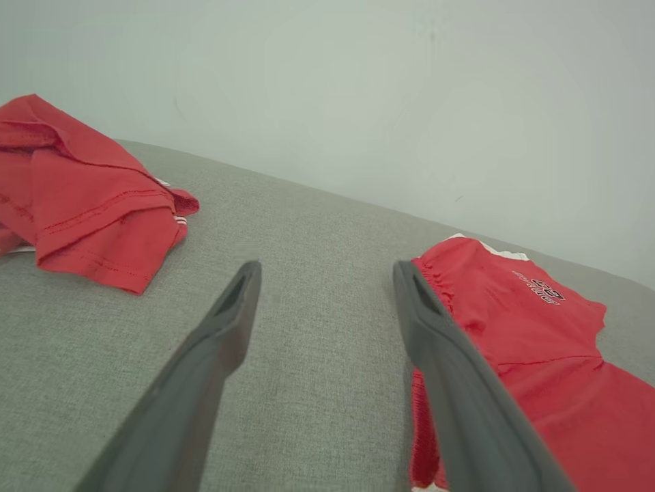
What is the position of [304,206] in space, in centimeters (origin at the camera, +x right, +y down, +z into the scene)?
(-2.8, -4.8, 40.9)

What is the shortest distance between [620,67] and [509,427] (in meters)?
0.737

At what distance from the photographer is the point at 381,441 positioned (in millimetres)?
214

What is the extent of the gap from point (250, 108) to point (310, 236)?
334mm

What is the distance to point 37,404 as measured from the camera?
0.173 metres

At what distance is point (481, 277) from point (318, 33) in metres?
0.434

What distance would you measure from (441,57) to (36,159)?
0.548m

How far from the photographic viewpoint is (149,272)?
0.244m

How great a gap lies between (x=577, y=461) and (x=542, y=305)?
0.165 meters

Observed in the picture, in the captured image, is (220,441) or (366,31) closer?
(220,441)

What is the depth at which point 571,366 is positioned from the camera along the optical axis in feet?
0.961

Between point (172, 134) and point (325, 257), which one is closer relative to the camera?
point (325, 257)

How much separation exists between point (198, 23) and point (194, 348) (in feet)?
1.934

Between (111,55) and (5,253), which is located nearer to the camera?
(5,253)

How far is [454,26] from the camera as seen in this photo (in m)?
0.504

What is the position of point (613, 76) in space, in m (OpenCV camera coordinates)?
(0.480, -0.285, 0.541)

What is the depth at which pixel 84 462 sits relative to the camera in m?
0.163

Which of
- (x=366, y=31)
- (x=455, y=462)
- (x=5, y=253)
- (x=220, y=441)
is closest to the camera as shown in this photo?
(x=455, y=462)

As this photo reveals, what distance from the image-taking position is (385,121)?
0.582m

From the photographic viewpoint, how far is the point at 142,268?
24.1 cm

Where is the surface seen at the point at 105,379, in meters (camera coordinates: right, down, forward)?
(-0.130, 0.078, 0.192)

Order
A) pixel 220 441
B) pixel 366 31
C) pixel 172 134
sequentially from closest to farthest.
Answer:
pixel 220 441, pixel 366 31, pixel 172 134

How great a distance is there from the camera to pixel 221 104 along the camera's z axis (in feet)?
1.858
